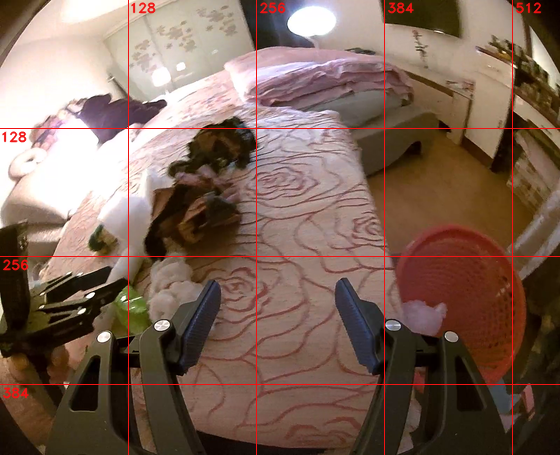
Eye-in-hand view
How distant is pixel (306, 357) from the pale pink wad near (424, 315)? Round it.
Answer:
23 cm.
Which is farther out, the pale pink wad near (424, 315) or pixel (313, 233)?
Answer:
The pale pink wad near (424, 315).
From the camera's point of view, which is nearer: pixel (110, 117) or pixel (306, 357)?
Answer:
Pixel (306, 357).
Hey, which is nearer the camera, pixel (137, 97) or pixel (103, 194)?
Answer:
Pixel (103, 194).
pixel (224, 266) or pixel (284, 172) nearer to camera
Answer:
Pixel (224, 266).
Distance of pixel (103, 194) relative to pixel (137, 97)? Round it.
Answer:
351 cm.
